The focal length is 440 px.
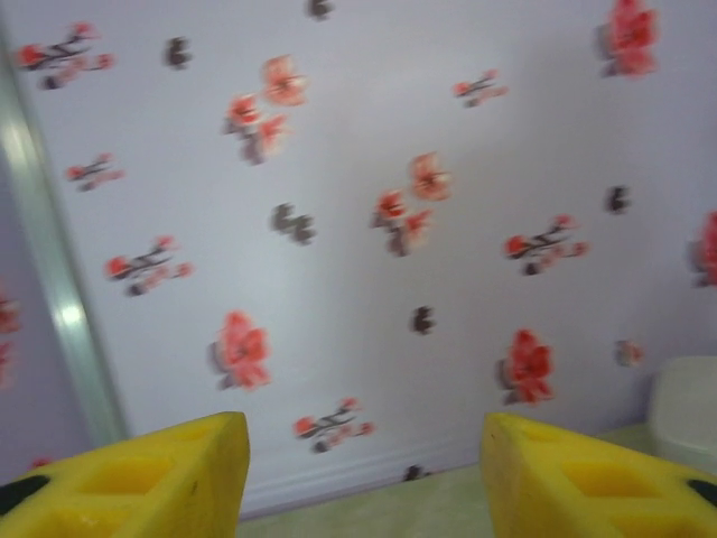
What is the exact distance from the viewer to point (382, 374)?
64.8 cm

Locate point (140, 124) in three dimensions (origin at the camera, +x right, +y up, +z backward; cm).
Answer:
(-29.9, 19.7, -59.9)

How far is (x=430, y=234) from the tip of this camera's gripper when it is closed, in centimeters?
54.8

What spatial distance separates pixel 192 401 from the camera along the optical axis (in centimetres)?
64.2

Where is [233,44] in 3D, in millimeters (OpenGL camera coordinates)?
(-169, 303, -591)

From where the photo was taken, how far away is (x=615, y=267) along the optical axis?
2.111 ft

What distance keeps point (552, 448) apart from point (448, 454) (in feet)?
2.131

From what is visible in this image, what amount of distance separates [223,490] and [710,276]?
0.793 meters

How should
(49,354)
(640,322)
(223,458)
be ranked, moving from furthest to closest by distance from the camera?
(640,322) → (49,354) → (223,458)

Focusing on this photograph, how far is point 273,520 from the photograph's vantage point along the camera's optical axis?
0.617 metres

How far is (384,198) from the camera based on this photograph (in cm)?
62.1

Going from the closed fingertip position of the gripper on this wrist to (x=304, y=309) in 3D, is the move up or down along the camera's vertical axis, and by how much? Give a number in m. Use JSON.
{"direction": "down", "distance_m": 0.029}

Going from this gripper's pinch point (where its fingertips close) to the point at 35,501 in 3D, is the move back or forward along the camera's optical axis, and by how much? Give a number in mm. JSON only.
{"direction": "back", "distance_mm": 36}

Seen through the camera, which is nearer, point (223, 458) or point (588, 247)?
point (223, 458)

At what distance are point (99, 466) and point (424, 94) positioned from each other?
24.33 inches

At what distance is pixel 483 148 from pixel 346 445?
1.564 feet

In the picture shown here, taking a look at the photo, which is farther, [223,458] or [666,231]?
[666,231]

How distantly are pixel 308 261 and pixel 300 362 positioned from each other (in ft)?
0.486

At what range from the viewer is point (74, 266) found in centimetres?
61.1

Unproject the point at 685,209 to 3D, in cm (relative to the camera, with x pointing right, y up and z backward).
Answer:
(47.8, 8.7, -63.8)

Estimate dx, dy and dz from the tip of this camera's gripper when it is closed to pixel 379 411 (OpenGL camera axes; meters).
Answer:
(0.030, -0.183, -0.559)

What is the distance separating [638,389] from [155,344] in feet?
2.374

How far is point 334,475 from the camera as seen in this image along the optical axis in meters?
0.661

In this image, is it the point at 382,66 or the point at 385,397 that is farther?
the point at 385,397

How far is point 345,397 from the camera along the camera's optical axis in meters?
0.650

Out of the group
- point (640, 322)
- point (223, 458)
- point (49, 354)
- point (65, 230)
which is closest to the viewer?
point (223, 458)

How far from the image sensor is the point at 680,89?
618mm
